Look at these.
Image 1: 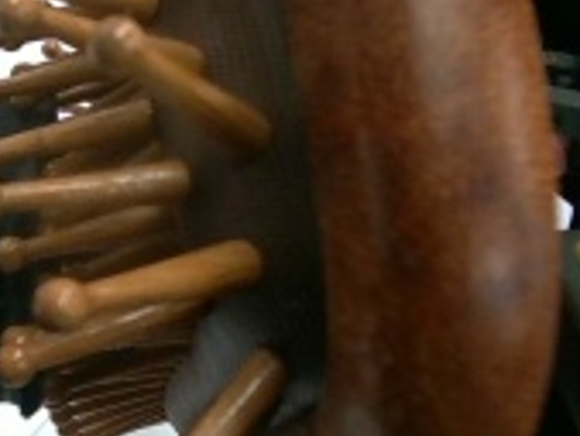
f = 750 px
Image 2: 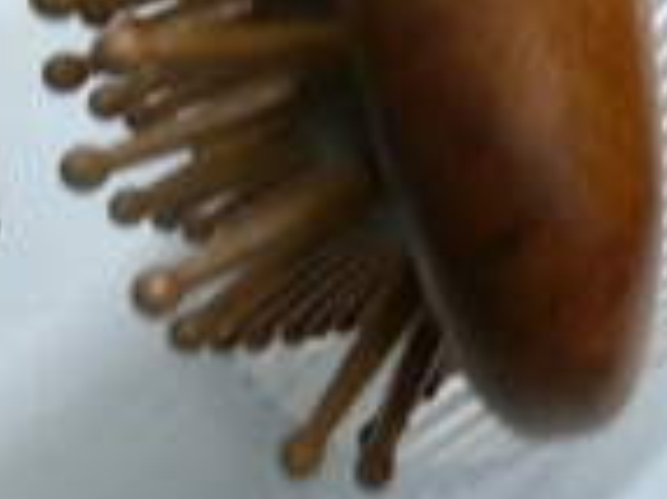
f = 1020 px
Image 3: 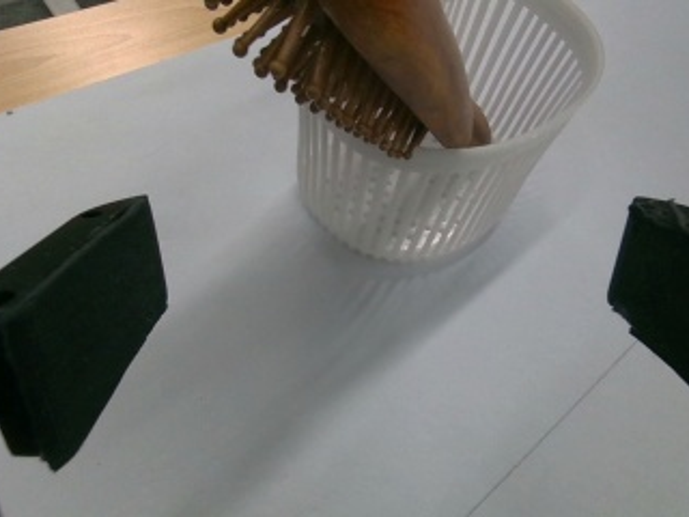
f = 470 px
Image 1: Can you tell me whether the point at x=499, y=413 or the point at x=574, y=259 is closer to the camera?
In the comparison between the point at x=499, y=413 and the point at x=574, y=259, the closer to the camera is the point at x=499, y=413.
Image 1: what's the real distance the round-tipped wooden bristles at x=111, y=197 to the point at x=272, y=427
The estimated distance from the point at x=272, y=427 to the round-tipped wooden bristles at x=111, y=197 is 1.2 in.
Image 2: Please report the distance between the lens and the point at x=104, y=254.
From the lens, the point at x=104, y=254 is about 9.1 in away.
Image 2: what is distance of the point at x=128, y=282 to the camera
Relative to the camera, the point at x=128, y=282 sits at a depth of 9.0 in.
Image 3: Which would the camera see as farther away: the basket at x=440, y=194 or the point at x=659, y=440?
Of the basket at x=440, y=194 and the point at x=659, y=440, the one with the larger depth is the point at x=659, y=440.
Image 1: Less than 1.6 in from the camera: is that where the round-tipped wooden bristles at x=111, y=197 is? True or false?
false
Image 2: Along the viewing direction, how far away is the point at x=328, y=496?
The point at x=328, y=496 appears at a camera distance of 8.7 in.
